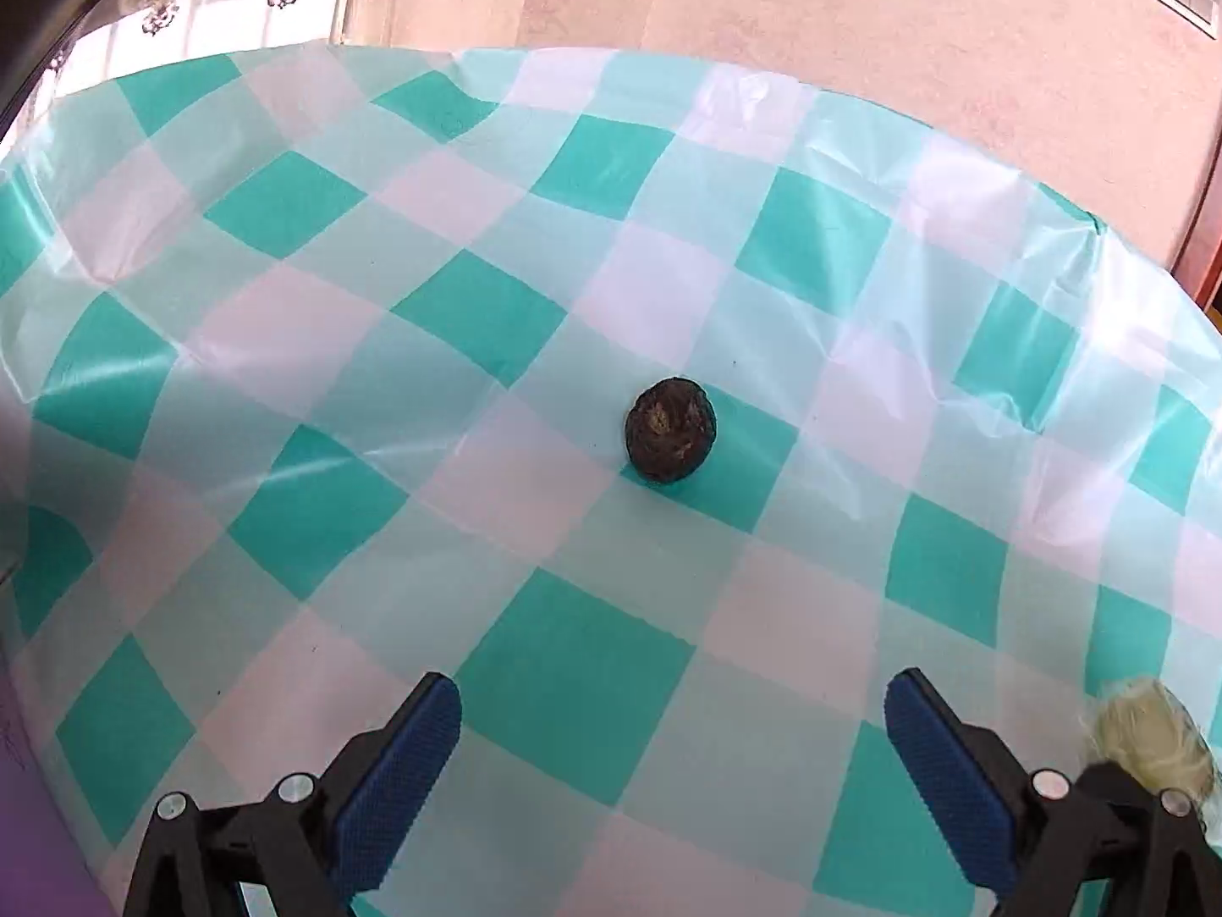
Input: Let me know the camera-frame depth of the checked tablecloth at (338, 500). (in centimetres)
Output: 16 cm, roughly.
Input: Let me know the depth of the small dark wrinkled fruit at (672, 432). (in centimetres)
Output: 19 cm, roughly.
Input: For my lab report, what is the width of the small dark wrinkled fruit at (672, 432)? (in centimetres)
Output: I'd put it at 4 cm.
